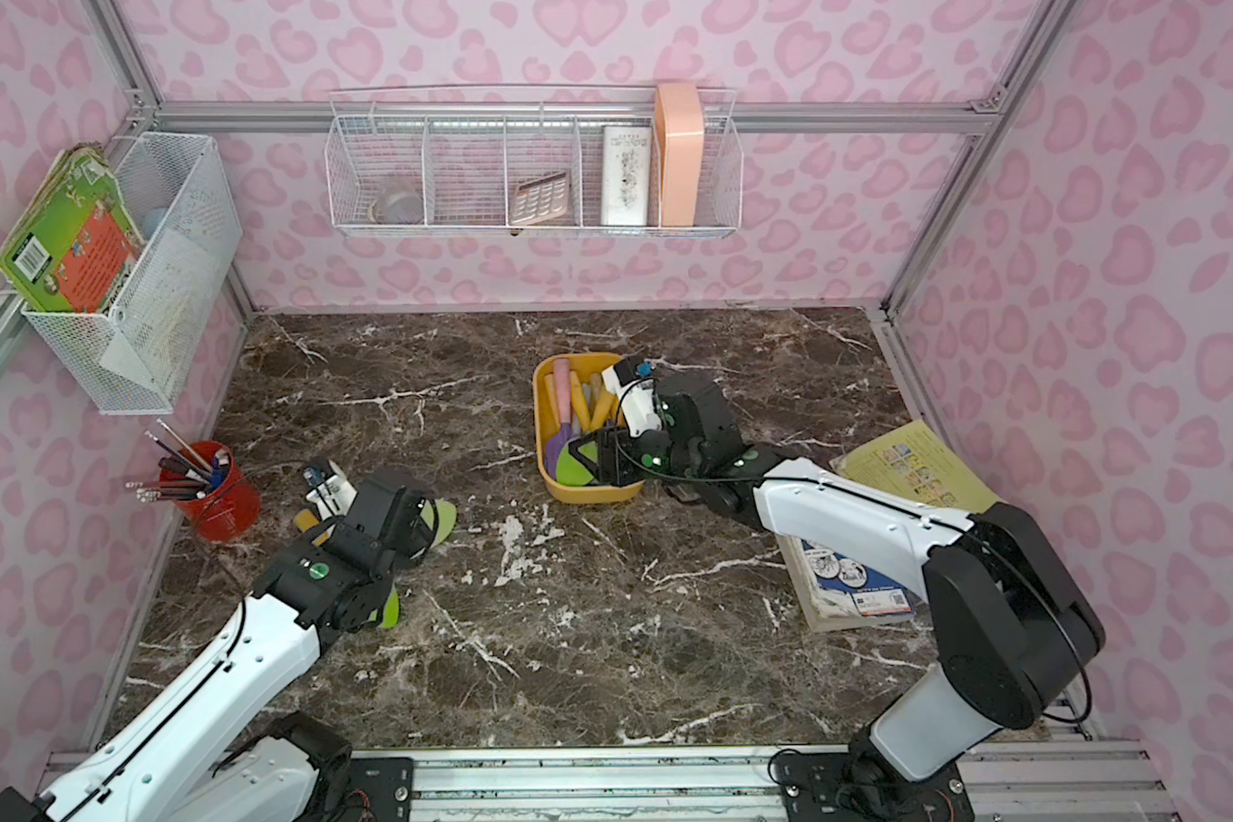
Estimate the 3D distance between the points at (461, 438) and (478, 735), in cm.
41.8
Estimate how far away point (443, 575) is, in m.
0.920
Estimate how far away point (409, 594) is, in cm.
89.8
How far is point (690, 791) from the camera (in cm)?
76.1
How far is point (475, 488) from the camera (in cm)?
100.6
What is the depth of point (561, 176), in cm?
100.4
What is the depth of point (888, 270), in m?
1.223
